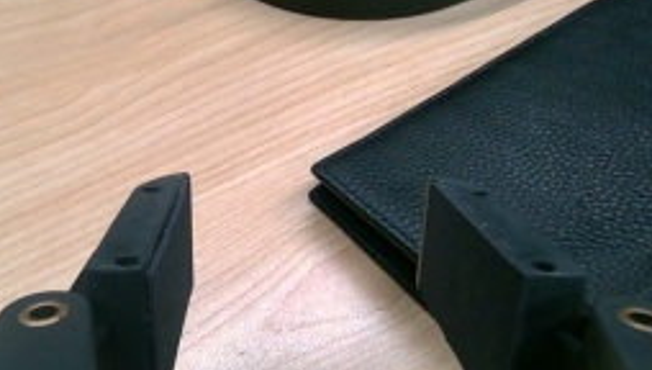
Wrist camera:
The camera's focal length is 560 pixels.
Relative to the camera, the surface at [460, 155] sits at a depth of 0.181 m.
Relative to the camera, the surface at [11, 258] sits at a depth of 0.160 m.
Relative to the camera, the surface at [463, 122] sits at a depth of 0.192 m.
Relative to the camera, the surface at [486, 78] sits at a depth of 0.208 m.
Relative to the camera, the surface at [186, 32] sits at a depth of 0.246 m.
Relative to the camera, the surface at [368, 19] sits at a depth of 0.255 m.
